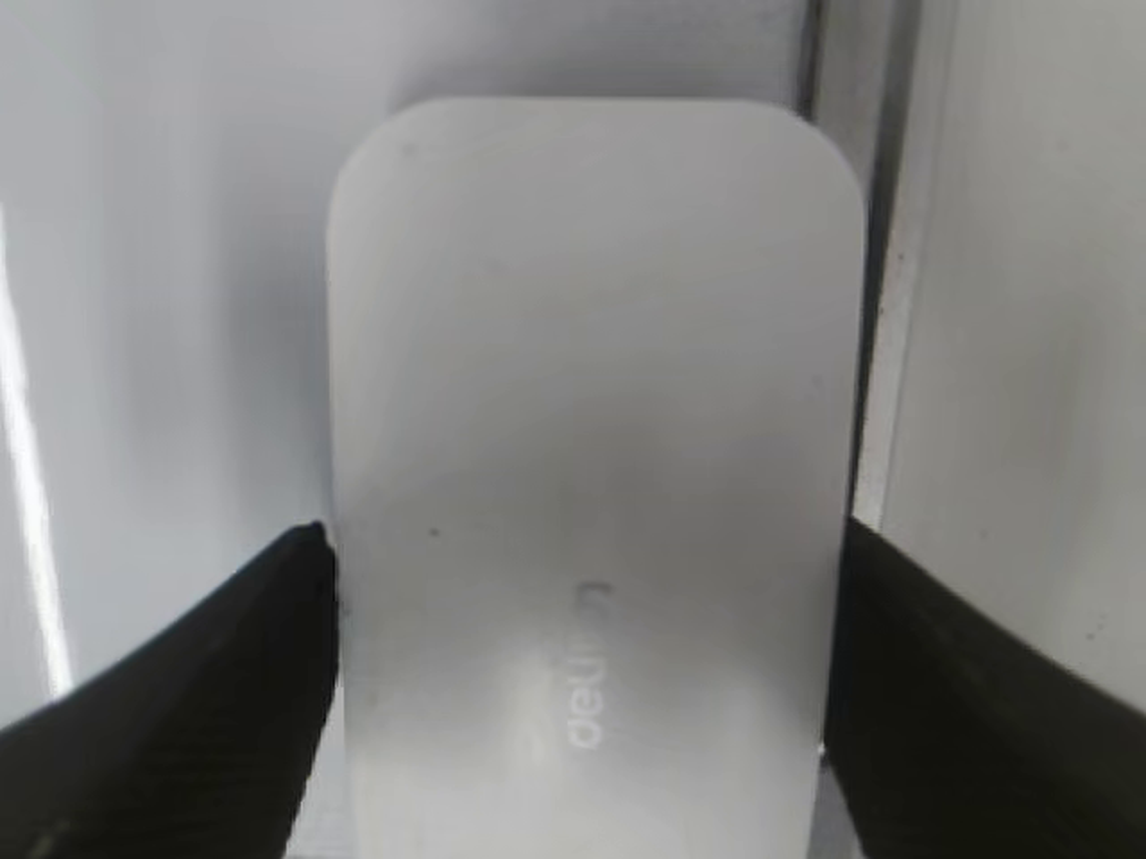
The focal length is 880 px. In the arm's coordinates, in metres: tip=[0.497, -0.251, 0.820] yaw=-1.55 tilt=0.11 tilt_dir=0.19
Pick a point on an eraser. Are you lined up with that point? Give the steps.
Eraser: pixel (582, 485)
Spot straight below the gripper: (568, 580)
Error right in the picture ≈ 0.001 m
Error up in the picture ≈ 0.020 m
Picture right, in the arm's axes = (cos(yaw), sin(yaw)) = (cos(-1.55), sin(-1.55)) = (0.021, -1.000)
Picture up, in the arm's axes = (-sin(yaw), cos(yaw)) = (1.000, 0.021)
Move = error right × picture right + error up × picture up = 0.001 × (0.021, -1.000) + 0.020 × (1.000, 0.021) = (0.020, -0.001) m
Goal = tip + move = (0.497, -0.251) + (0.020, -0.001) = (0.517, -0.252) m
Distance to move = √(0.020² + (-0.001)²) = 0.02002 m
Lined up (within 0.02 m)? 0.02002 ≥ 0.02, so no
